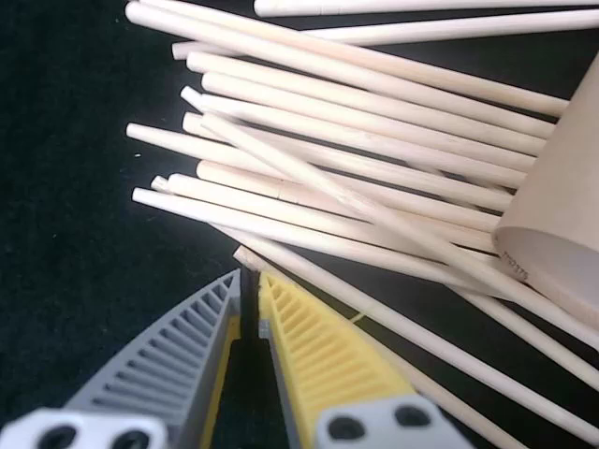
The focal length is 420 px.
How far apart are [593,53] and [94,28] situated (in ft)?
0.542

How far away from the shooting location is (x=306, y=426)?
78 millimetres

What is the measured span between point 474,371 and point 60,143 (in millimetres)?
147

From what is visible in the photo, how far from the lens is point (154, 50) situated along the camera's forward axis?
0.137 m

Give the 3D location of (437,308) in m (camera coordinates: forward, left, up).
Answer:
(0.136, -0.047, -0.028)

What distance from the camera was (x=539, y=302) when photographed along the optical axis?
12.5 centimetres

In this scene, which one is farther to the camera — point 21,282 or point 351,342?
point 21,282

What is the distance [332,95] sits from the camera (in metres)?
0.133

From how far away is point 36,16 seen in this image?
5.35 inches

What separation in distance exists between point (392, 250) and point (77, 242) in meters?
0.098

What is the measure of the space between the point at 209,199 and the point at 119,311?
0.146 feet

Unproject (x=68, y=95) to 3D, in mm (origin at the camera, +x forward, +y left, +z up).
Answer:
(135, 70, 39)

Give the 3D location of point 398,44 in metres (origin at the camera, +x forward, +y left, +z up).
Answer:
(0.140, -0.036, 0.057)

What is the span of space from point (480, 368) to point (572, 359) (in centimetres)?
2.9

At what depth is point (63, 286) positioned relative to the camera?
0.433 ft

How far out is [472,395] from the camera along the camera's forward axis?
0.135 meters

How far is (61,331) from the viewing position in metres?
0.131

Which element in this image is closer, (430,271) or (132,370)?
(132,370)

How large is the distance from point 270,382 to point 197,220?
0.055m

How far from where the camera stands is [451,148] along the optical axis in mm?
134

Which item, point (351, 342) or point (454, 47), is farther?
point (454, 47)
